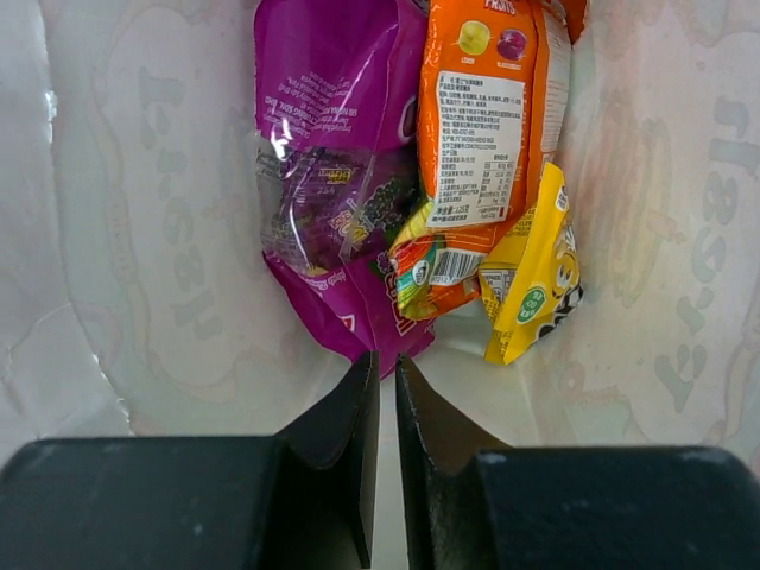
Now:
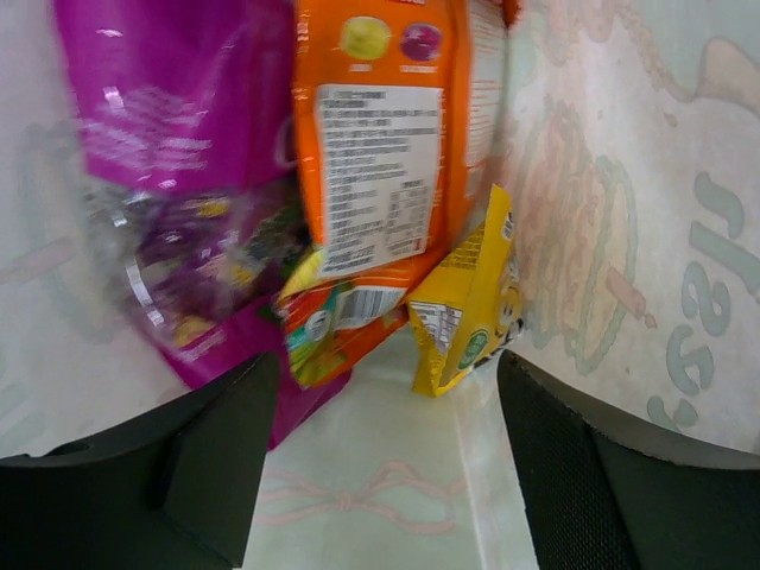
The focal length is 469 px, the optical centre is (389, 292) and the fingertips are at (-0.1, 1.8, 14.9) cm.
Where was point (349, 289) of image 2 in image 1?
[444, 247]
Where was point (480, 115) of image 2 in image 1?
[552, 110]
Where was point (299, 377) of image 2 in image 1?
[405, 313]
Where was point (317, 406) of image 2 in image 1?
[408, 356]
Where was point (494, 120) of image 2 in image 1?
[562, 117]
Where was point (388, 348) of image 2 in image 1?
[464, 324]
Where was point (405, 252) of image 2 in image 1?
[491, 217]
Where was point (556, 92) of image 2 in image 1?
[611, 83]
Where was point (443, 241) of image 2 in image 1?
[519, 213]
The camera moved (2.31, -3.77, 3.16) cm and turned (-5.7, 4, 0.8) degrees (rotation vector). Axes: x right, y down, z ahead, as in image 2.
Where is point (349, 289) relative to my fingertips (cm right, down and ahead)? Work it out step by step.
In image 1: (444, 247)
Lens distortion: small
Corrected for the turn = (444, 247) rotated by (5.7, -4, -0.8) degrees = (411, 199)
Parallax in y = 199 − 289 = -90 px
Pixels from centre = 199 − 292 = -93 px
Depth = (focal length × move down − pixels from centre × move ahead) / parallax = (469 × (-3.77) − (-93) × 3.16) / (-90) = (-1768.13 − (-293.88)) / (-90) = -1474.25 / (-90) = 16.4 cm
Right of the camera = (x − centre x) × depth / focal length = (349 − 389) × 16.4 / 469 = -1.4 cm
Down from the camera = (y − centre y) × depth / focal length = (289 − 292) × 16.4 / 469 = -0.1 cm
From the fingertips = (right, down, depth) − fingertips = (-1.4, -0.1, 16.4) − (-0.1, 1.8, 14.9) = (-1.3, -1.9, 1.5) cm
Between the fingers? no
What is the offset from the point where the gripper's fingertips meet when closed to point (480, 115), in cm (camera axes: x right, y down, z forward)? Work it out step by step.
In image 1: (552, 110)
Lens distortion: small
Corrected for the turn = (552, 110) rotated by (5.7, -4, -0.8) degrees = (520, 57)
Parallax in y = 57 − 115 = -58 px
Pixels from centre = 57 − 292 = -235 px
Depth = (focal length × move down − pixels from centre × move ahead) / parallax = (469 × (-3.77) − (-235) × 3.16) / (-58) = (-1768.13 − (-742.6)) / (-58) = -1025.53 / (-58) = 17.7 cm
Right of the camera = (x − centre x) × depth / focal length = (480 − 389) × 17.7 / 469 = 3.4 cm
Down from the camera = (y − centre y) × depth / focal length = (115 − 292) × 17.7 / 469 = -6.7 cm
From the fingertips = (right, down, depth) − fingertips = (3.4, -6.7, 17.7) − (-0.1, 1.8, 14.9) = (3.5, -8.5, 2.8) cm
Between the fingers? no
